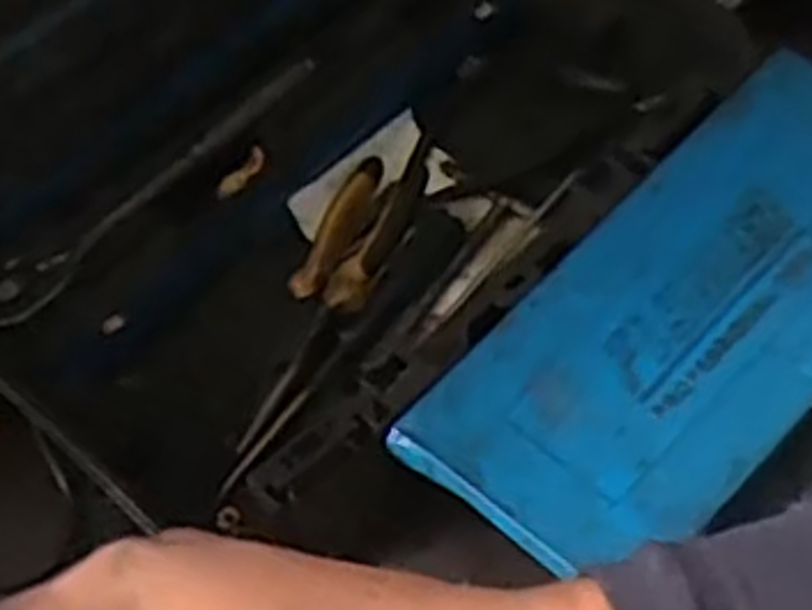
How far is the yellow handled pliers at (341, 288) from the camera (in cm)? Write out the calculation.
Edge pixels: (428, 133), (218, 498)
Physical span parallel to the image plane ≈ 24.1 cm
Span in pixels = sqrt((428 - 218)^2 + (498 - 133)^2) = 421 px
Focal length ≈ 1300 px
Depth = focal length * physical span / span in pixels = 1300 * 24.1 / 421 = 74.4 cm
